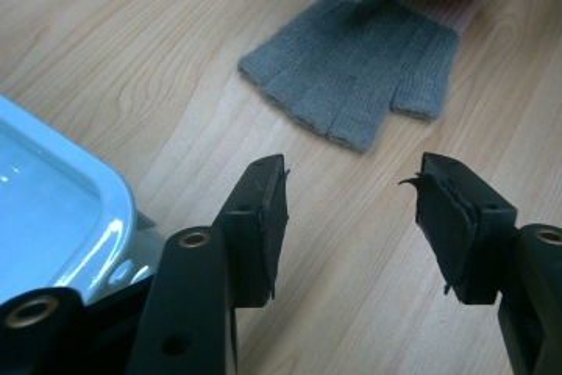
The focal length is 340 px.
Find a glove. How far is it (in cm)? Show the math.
Position in the image: (352, 71)
Edge pixels: (278, 32), (441, 107)
Size in pixels = √((441 − 278)² + (107 − 32)²) = 179 px
True size ≈ 10.9 cm
Depth = focal length × true size / size in pixels = 340 × 10.9 / 179 = 20.7 cm
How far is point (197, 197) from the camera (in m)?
0.174
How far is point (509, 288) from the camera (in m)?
0.077
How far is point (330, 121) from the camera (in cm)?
19.0
